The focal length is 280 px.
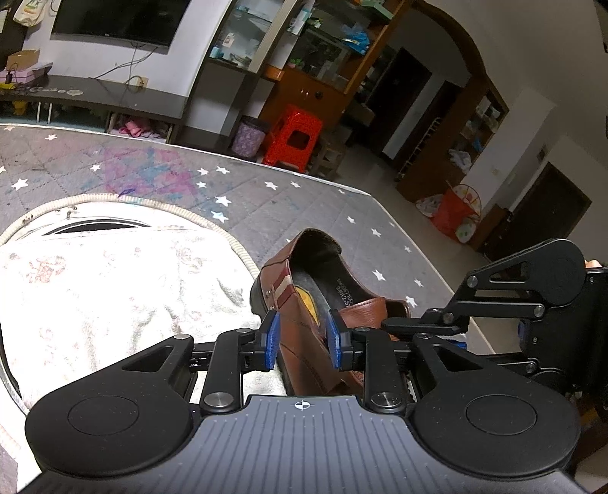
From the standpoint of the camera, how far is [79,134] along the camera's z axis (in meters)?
0.320

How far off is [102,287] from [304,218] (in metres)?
0.315

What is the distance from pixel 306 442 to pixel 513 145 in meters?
4.310

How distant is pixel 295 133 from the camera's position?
2.088 meters

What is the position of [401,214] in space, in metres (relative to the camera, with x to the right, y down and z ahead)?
(1.102, -0.400, 2.999)

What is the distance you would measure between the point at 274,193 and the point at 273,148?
1.737 meters

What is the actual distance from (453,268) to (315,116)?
1.956 m

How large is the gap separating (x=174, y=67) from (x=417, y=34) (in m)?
3.611

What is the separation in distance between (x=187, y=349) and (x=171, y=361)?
0.011 meters

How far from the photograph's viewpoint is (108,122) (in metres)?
1.313

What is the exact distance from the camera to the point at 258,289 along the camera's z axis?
26.3 centimetres

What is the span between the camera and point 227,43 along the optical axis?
1391 millimetres

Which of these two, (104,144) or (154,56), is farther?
(154,56)

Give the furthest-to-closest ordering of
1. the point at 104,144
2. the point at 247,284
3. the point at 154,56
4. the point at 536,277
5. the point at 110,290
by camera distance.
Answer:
the point at 154,56 → the point at 104,144 → the point at 247,284 → the point at 110,290 → the point at 536,277

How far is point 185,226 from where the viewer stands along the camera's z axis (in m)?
0.303

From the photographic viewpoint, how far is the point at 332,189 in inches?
23.84

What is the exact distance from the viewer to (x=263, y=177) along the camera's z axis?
49.1cm

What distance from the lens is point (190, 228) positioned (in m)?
0.300

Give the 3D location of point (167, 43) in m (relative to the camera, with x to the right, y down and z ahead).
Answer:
(-0.957, -1.477, 1.449)

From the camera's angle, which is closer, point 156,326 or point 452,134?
point 156,326

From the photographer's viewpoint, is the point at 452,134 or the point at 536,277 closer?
the point at 536,277

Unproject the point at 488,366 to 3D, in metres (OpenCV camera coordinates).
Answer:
(0.052, 0.032, 0.062)

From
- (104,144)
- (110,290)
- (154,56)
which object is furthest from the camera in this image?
(154,56)
